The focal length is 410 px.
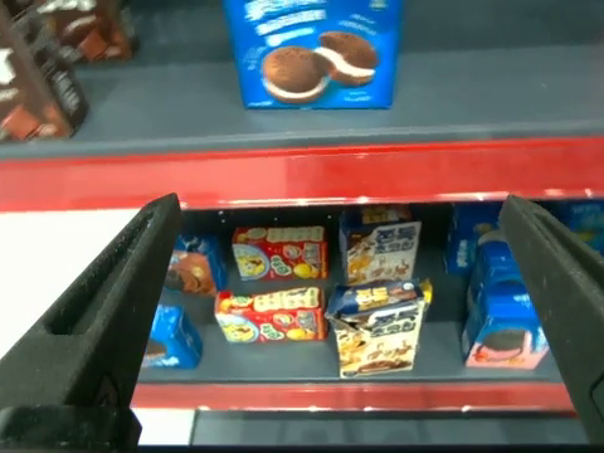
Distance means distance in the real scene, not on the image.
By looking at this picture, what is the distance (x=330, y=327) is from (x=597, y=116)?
44.1cm

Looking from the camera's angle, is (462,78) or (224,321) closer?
(462,78)

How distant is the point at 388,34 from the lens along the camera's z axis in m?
0.261

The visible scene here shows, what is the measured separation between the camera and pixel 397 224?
0.559 m

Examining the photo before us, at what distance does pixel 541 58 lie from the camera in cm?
33.0

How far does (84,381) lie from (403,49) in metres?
0.364

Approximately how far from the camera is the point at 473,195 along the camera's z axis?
0.926 ft

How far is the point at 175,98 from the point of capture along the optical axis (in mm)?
330

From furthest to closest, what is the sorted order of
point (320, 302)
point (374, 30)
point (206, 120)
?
point (320, 302), point (206, 120), point (374, 30)

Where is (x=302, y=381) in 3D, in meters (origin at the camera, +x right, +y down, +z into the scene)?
(0.001, 0.219, 0.575)

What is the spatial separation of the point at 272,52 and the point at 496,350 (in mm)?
465

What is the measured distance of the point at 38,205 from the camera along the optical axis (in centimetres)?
30.6

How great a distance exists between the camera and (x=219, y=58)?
1.243 ft

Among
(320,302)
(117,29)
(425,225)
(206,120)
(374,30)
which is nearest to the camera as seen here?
(374,30)

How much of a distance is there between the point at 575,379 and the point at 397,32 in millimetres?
232

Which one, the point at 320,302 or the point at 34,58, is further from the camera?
the point at 320,302

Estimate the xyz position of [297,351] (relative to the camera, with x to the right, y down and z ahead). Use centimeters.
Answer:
(-0.6, 18.3, 59.9)

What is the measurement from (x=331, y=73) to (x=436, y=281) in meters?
0.466

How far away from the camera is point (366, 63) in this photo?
276mm

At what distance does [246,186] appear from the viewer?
28.9cm

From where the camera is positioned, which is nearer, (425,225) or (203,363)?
(203,363)

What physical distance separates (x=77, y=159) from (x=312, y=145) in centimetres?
16.6

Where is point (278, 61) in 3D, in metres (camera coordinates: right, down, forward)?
(-0.016, -0.113, 0.283)
